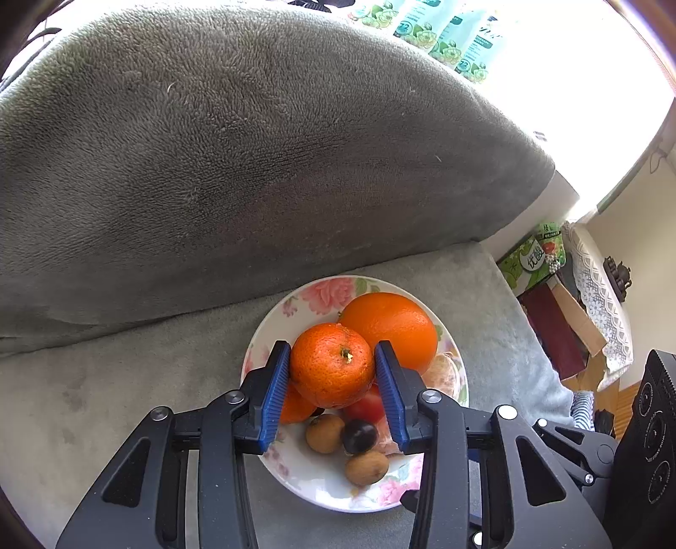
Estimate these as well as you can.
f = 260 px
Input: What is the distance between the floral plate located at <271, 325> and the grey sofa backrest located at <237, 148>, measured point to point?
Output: roughly 4.6 inches
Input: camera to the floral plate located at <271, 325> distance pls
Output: roughly 6.6 inches
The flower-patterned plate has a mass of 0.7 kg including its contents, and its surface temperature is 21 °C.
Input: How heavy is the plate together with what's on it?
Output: The plate and its contents have a mass of 0.7 kg.
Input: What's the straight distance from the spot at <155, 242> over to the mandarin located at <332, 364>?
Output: roughly 3.7 inches
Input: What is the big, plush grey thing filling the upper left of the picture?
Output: It looks like the padded backrest of a sofa covered in soft grey fabric.
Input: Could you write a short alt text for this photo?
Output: A two-fingered gripper holds an orange citrus fruit over a flower-patterned plate of fruit on a grey sofa.
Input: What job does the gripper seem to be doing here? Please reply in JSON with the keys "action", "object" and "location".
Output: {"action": "picking up or placing", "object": "small orange citrus fruit", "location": "flower-patterned plate"}
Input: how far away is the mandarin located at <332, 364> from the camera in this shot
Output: roughly 3.9 inches
